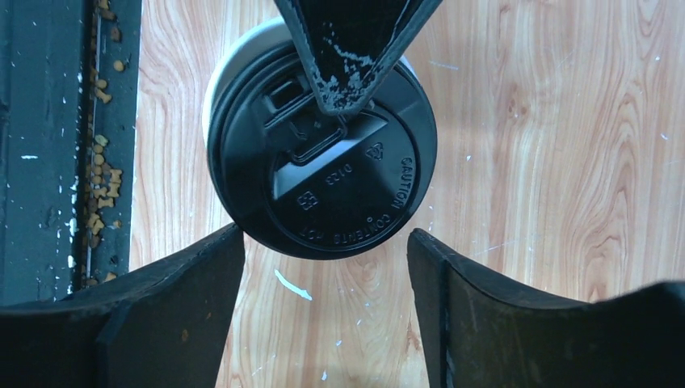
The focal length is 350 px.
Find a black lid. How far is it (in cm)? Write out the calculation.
Pixel: (321, 177)
Opposite edges: (208, 133), (430, 176)
Size in the image = √((430 - 208)² + (176 - 133)²) = 226 px
Real size ≈ 8.2 cm
Distance from the camera = focal length × real size / size in the image = 350 × 8.2 / 226 = 12.7 cm
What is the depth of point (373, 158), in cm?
12.5
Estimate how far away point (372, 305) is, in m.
0.257
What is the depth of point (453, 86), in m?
0.259
